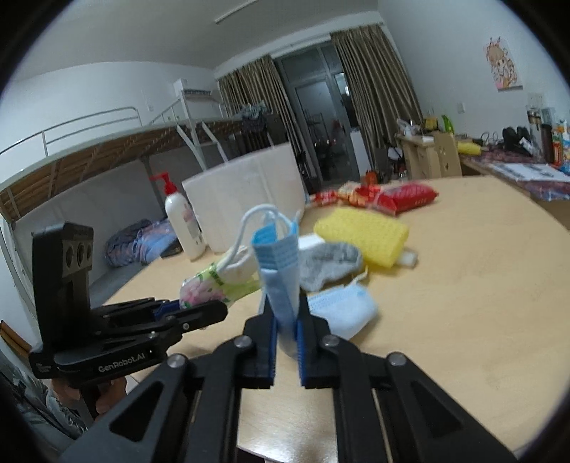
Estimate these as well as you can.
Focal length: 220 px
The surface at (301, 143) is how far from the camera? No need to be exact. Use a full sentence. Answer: The z-distance from the camera to the surface at (301, 143) is 355 centimetres.
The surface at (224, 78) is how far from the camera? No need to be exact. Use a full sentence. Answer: The z-distance from the camera to the surface at (224, 78) is 334 centimetres.
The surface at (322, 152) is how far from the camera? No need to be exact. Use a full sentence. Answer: The z-distance from the camera to the surface at (322, 152) is 368 centimetres.
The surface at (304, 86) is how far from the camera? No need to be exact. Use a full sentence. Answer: The z-distance from the camera to the surface at (304, 86) is 316 centimetres.
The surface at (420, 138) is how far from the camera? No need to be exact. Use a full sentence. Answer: The z-distance from the camera to the surface at (420, 138) is 165 centimetres.
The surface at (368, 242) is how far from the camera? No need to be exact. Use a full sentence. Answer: The z-distance from the camera to the surface at (368, 242) is 23 centimetres.
